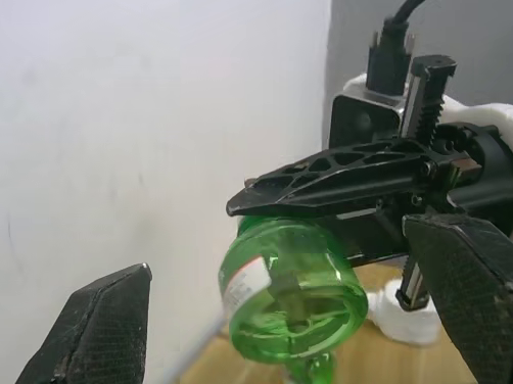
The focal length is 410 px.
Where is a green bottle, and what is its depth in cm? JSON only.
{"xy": [293, 295], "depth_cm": 11.7}
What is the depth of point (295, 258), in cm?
12.0
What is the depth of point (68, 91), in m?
0.207
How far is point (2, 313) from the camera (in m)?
0.200
